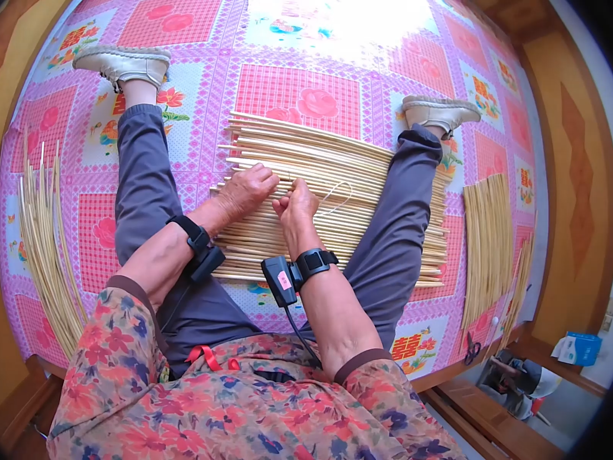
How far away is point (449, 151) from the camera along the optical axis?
59.0 cm

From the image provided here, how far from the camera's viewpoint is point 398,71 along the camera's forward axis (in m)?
0.522

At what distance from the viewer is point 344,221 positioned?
1.671ft

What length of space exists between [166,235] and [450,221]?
2.295 feet

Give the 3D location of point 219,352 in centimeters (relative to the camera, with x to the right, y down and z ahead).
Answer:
(-14.6, 21.1, 34.6)

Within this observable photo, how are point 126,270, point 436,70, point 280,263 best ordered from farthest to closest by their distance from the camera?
point 436,70, point 280,263, point 126,270

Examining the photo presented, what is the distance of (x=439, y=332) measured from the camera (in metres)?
0.633

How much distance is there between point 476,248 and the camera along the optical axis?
2.078ft

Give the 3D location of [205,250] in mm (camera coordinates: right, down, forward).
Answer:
(-159, 33, 349)

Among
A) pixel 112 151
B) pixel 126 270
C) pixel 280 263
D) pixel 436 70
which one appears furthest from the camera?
pixel 436 70

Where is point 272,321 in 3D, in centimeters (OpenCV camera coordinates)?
(-7.4, 20.5, 49.8)

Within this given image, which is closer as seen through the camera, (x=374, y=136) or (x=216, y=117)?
(x=216, y=117)

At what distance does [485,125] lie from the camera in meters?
0.654

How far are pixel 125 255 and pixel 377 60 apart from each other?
0.736 metres

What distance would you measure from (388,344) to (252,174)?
43.0cm

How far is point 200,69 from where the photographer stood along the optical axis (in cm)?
40.2

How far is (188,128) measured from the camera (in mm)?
417

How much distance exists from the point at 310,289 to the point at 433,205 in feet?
1.464

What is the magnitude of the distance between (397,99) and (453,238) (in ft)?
1.398

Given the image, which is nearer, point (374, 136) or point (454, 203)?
point (374, 136)

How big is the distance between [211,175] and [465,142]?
77.4 cm

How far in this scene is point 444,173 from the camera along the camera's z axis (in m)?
0.588

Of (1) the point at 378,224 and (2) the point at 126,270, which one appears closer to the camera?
(2) the point at 126,270
